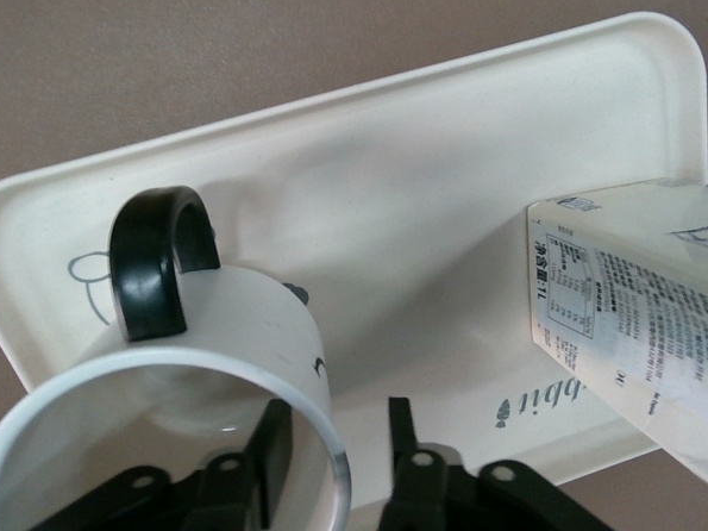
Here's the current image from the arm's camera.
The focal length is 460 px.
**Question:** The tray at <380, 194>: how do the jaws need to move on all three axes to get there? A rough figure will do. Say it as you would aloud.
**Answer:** fifteen millimetres right, eighty-three millimetres up and forty-one millimetres forward

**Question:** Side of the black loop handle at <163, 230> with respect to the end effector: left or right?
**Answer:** left

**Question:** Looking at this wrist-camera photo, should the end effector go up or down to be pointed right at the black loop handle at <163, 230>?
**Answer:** up

